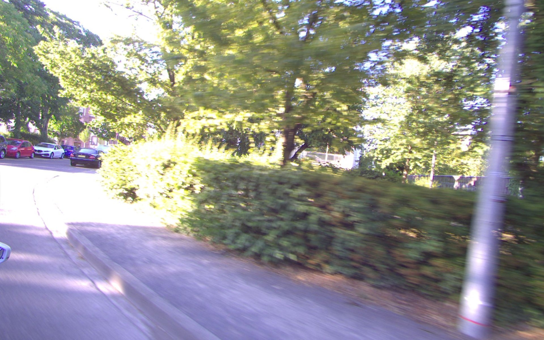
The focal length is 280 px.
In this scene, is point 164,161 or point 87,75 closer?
point 164,161

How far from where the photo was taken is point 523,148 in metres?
3.76

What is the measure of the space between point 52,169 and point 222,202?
17139 millimetres

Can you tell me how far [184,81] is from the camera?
3212mm

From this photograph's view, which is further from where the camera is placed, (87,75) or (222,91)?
(87,75)

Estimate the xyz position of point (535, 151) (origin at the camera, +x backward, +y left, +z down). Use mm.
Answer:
(-3616, -3399, -326)

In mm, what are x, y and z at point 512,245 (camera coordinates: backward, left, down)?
(-3345, -2870, 778)

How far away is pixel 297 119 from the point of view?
4.62 m

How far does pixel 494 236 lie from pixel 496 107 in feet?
3.89

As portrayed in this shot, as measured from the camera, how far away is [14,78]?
23.5 meters

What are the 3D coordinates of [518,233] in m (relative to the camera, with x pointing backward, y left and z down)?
(-2.90, -2.55, 0.56)

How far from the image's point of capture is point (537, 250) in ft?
9.36

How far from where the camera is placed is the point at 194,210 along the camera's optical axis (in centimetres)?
483

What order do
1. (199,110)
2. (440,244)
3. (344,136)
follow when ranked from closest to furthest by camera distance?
(440,244)
(199,110)
(344,136)

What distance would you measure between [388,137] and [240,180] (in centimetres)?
1563

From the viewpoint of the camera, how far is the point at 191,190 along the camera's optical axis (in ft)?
18.8

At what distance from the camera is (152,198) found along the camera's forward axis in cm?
647

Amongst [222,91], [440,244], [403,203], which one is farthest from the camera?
[222,91]

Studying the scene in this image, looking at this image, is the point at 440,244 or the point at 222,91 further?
the point at 222,91

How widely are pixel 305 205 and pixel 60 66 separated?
7676 mm

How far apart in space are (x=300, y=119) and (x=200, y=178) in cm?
218

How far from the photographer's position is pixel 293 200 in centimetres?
382

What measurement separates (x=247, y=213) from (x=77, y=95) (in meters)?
8.41
